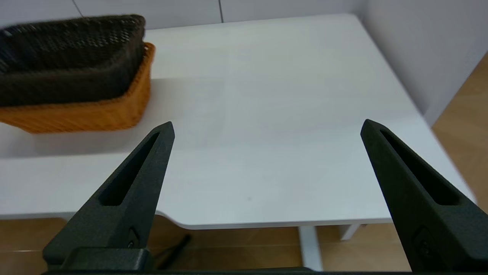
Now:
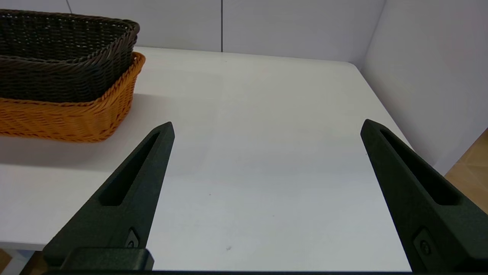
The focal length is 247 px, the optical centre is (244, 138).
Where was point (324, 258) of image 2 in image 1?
[323, 198]
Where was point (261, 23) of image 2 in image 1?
out of view
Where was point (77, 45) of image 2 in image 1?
[96, 45]
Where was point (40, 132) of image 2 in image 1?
[86, 126]
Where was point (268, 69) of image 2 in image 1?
[269, 35]
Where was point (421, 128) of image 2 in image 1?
[417, 74]
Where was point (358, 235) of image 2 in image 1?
[351, 177]
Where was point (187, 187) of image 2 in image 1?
[210, 156]
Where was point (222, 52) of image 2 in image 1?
[223, 22]
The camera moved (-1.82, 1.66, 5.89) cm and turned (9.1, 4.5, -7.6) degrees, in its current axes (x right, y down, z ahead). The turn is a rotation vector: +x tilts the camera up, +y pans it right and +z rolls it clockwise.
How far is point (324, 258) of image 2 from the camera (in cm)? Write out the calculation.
Same point in image 1: (323, 198)
Lens distortion: small
Without the rotation = (323, 198) rotated by (-9.1, -4.5, 7.6) degrees = (294, 249)
Shift in x = 294 - 324 = -30 px
Pixels from centre = 294 - 244 = 50 px
Depth = (focal length * move right - pixels from centre * move ahead) / shift = (247 * (-1.82) - 50 * 5.89) / (-30) = (-449.54 - 294.5) / (-30) = -744.04 / (-30) = 24.8 cm
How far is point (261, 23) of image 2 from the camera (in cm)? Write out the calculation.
Same point in image 1: out of view, so can't triangulate
Estimated depth ≈ 62.3 cm
